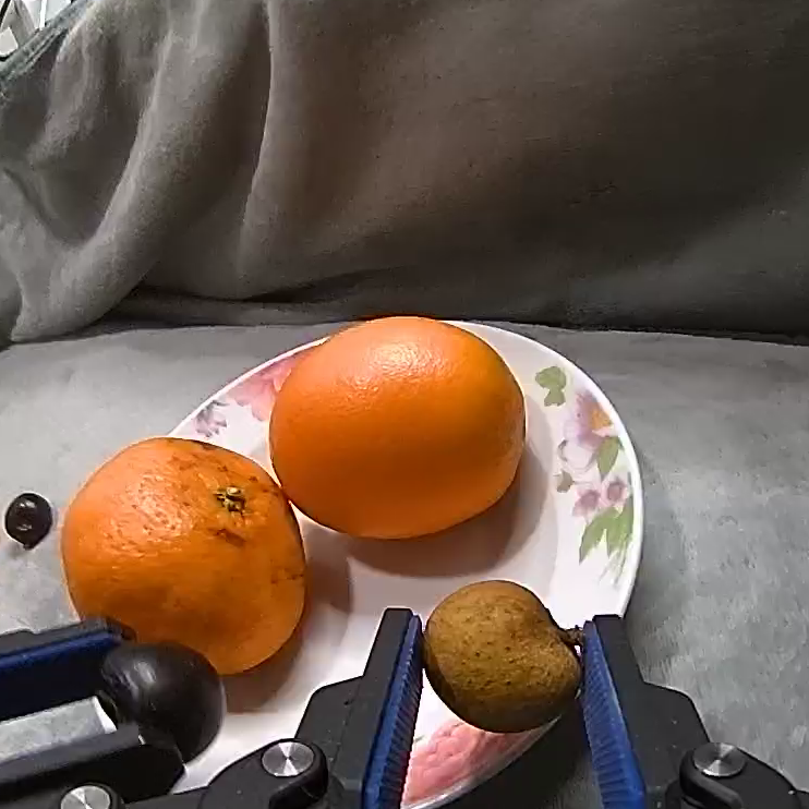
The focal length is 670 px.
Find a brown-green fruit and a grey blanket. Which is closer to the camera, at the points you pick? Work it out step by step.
Brown-green fruit: pixel (502, 655), depth ≈ 11.0 cm
Grey blanket: pixel (652, 100), depth ≈ 18.9 cm
Depths: 11.0 < 18.9
Answer: brown-green fruit
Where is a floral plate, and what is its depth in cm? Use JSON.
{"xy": [602, 526], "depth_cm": 17.2}
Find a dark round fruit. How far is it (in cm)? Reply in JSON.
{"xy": [165, 697], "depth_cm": 10.9}
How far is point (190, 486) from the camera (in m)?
0.165
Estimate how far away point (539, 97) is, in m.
0.199
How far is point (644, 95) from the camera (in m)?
0.188
